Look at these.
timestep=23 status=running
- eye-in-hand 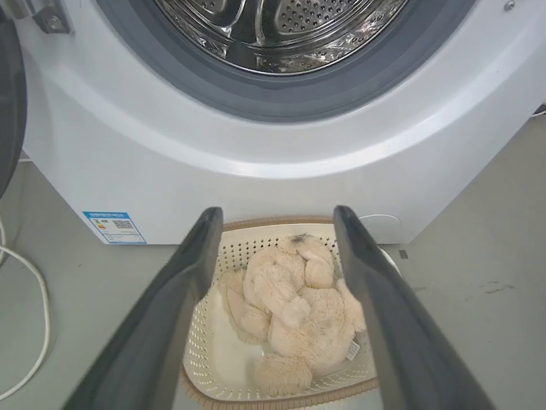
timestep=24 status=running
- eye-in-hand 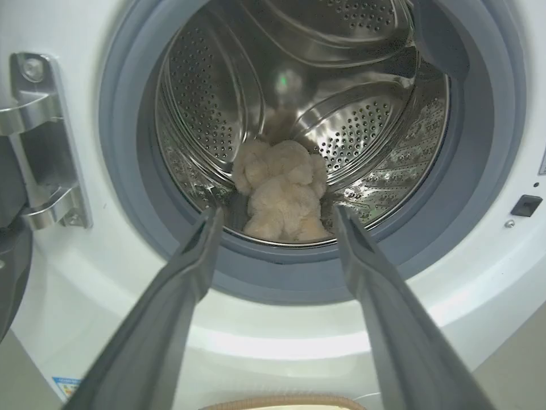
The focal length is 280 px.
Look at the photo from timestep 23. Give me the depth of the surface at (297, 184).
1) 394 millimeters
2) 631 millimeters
1) 394 millimeters
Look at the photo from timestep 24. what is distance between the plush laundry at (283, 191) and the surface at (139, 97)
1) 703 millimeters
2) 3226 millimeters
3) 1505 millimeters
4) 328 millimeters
4) 328 millimeters
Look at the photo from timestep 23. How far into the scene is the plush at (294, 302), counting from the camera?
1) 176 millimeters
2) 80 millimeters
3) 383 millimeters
3) 383 millimeters
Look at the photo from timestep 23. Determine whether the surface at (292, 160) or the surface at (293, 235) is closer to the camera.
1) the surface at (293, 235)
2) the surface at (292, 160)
2) the surface at (292, 160)
